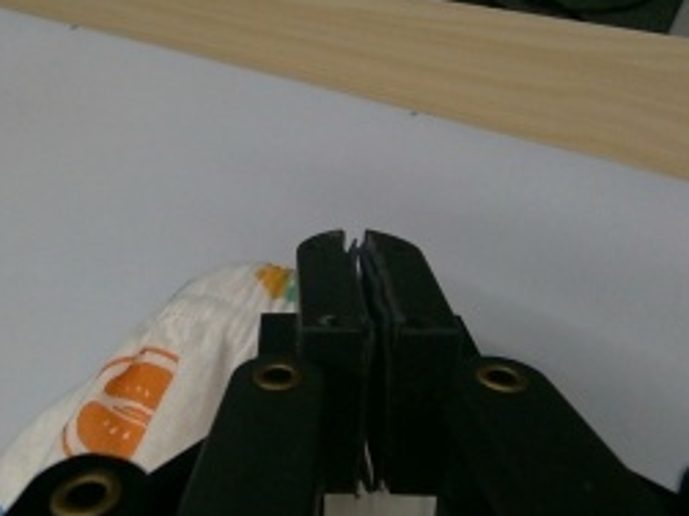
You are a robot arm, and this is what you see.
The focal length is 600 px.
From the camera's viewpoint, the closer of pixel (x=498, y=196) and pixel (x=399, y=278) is pixel (x=399, y=278).
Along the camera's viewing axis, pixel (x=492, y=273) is 18.2 centimetres out.
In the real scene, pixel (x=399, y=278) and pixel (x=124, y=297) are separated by 13.7 centimetres, point to point.
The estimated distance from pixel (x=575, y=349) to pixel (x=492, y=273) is 3.1 centimetres.
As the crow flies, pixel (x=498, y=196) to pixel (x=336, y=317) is 13.1 centimetres.
